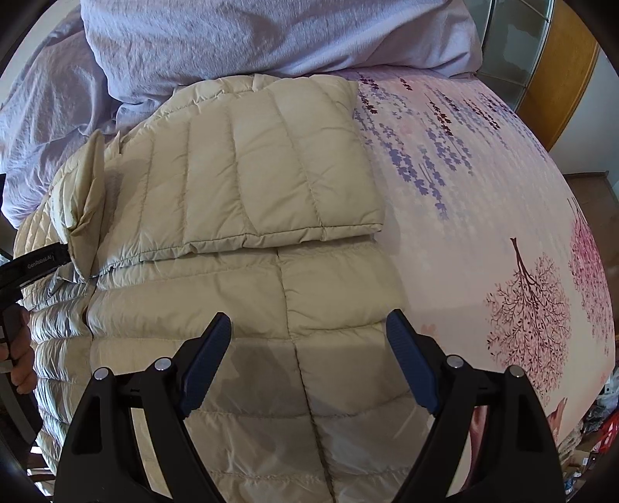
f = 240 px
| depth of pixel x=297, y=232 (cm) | 13.3 |
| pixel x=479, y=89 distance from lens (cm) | 25.7 |
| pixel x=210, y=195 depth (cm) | 14.9 |
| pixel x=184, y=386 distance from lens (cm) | 6.2 |
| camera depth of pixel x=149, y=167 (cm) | 18.1 |
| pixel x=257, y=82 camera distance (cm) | 23.8 |
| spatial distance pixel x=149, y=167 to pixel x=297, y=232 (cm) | 17.0 |
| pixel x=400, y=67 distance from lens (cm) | 27.8 |
